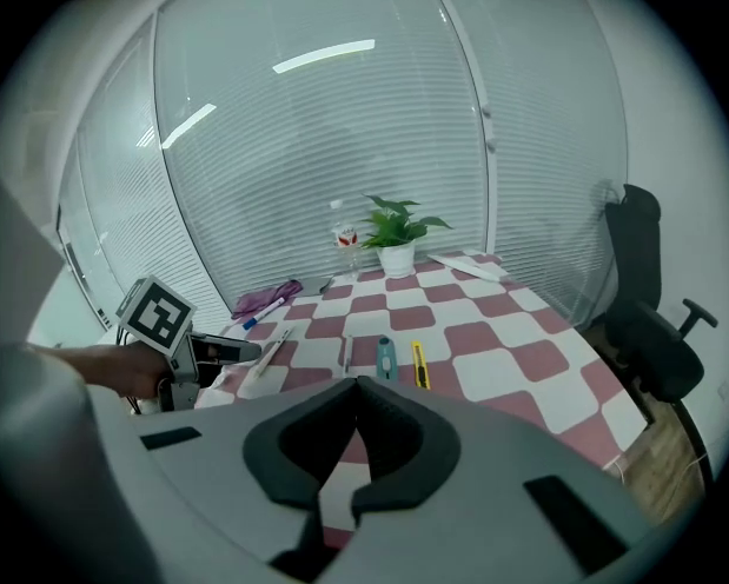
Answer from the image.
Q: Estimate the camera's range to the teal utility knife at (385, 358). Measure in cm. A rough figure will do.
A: 25
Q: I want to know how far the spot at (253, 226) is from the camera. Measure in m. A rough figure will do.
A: 0.54
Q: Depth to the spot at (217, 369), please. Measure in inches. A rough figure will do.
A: 7
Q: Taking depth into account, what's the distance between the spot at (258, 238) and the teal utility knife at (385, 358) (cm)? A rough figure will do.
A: 59
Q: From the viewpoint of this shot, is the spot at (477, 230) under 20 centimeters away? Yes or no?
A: No
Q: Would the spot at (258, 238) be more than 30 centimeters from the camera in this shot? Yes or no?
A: Yes
